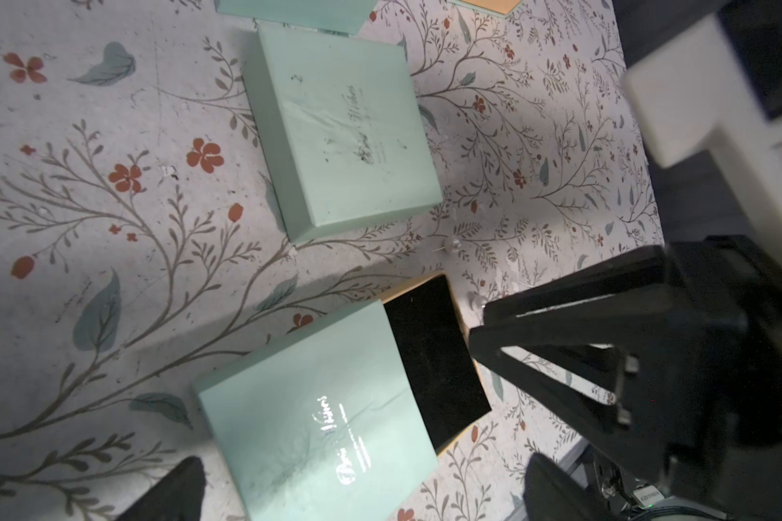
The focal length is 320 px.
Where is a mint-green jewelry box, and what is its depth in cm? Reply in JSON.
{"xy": [329, 87], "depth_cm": 16.5}
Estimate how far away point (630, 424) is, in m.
0.11
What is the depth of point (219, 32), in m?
0.17
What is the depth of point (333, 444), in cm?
14.1
